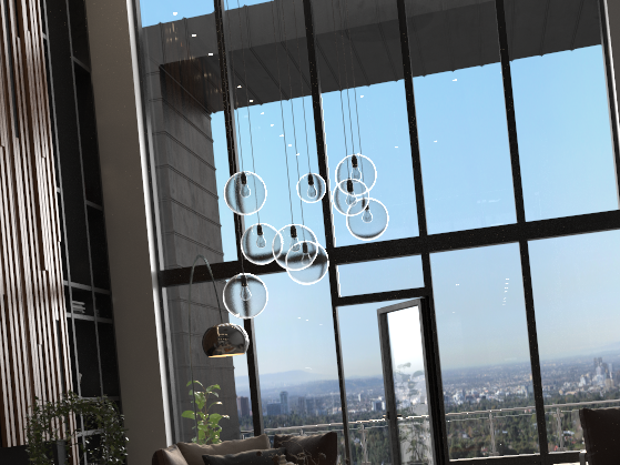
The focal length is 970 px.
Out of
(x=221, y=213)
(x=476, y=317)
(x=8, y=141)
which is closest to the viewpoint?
(x=8, y=141)

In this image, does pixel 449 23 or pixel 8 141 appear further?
pixel 449 23

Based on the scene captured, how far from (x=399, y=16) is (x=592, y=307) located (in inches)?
124

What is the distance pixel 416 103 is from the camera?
9.32 meters

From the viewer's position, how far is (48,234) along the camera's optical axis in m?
7.72

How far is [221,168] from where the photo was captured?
377 inches

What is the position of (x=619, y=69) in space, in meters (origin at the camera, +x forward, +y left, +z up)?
(8.76, -2.59, 1.34)

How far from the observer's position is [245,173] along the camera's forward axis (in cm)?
545

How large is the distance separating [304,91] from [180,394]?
123 inches

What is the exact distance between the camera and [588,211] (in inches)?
350

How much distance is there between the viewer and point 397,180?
30.3ft

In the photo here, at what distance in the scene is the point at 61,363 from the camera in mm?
7617

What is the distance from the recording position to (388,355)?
31.6 ft

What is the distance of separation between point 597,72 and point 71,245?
4.93 m

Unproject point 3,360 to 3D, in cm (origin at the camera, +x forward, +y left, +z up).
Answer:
(669, 217, -89)

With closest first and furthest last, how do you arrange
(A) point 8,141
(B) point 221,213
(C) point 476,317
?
(A) point 8,141 < (C) point 476,317 < (B) point 221,213

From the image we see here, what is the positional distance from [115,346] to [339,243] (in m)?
2.36

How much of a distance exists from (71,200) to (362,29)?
10.3ft

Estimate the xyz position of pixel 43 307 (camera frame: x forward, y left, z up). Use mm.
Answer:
(7419, 2067, -574)

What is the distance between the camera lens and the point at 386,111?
9356 mm

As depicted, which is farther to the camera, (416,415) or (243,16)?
(243,16)

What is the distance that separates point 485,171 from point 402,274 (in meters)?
1.17

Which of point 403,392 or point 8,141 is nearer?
point 8,141
